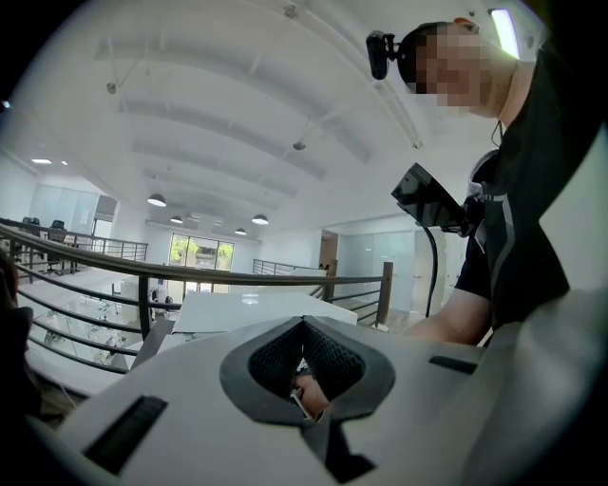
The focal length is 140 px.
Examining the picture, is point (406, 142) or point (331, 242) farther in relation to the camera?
point (331, 242)

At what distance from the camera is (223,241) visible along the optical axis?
6268mm

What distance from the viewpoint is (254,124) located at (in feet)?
8.100

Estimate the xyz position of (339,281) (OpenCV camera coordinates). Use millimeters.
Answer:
(381, 404, 1507)

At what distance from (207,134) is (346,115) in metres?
3.141

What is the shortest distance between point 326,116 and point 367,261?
4.435 metres

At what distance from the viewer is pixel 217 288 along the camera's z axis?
7094mm

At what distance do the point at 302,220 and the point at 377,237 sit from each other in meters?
2.662

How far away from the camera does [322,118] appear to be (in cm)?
201.3

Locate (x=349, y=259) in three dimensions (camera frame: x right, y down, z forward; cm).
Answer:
(172.8, 59.2, 540.0)

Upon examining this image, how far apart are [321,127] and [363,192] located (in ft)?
5.452

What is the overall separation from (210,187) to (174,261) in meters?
3.768

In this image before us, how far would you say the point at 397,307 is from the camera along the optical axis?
12.401 ft

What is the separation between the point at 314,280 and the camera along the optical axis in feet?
4.357

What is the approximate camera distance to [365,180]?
306.5cm

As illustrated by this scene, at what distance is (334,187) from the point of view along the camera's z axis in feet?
12.390

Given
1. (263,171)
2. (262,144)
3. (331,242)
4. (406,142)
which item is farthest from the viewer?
(331,242)

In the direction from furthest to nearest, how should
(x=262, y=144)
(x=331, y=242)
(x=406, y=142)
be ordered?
(x=331, y=242) > (x=262, y=144) > (x=406, y=142)

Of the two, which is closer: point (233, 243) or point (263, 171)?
point (263, 171)

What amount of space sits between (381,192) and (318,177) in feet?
6.530

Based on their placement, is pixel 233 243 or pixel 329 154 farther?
pixel 233 243

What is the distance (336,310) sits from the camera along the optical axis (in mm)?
439

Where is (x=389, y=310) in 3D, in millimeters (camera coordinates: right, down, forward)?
(2621, 2046, 3800)
